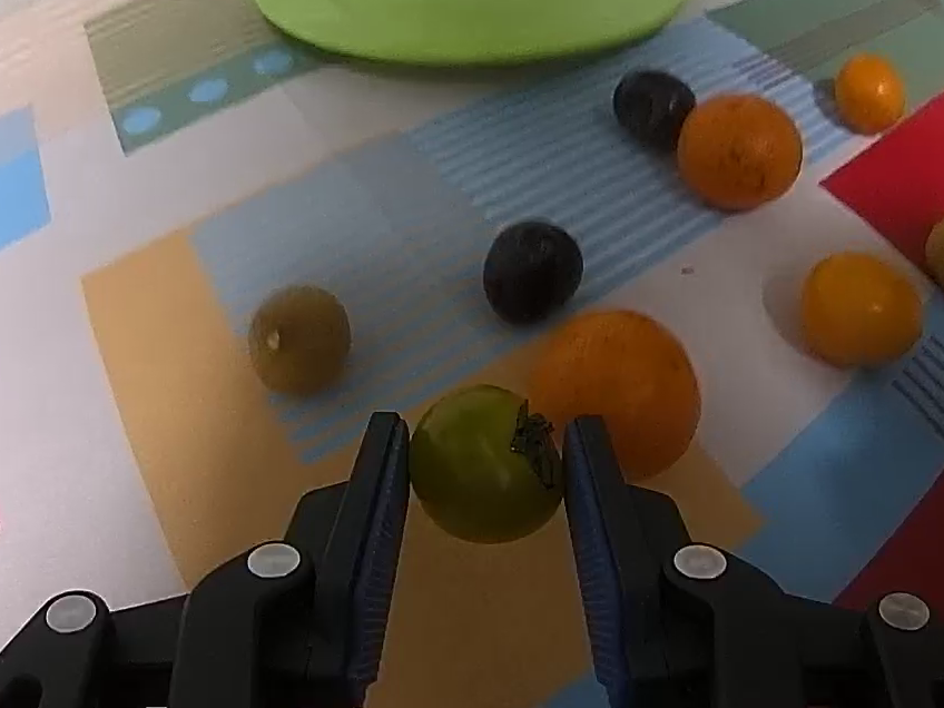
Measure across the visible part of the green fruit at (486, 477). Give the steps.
Actual size ≈ 2.8 cm
Edges: (476, 386), (494, 544)
Size in the image = √((494 - 476)² + (544 - 386)²) = 159 px
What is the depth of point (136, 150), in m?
0.241
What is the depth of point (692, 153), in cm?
20.4
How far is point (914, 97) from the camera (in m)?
0.268
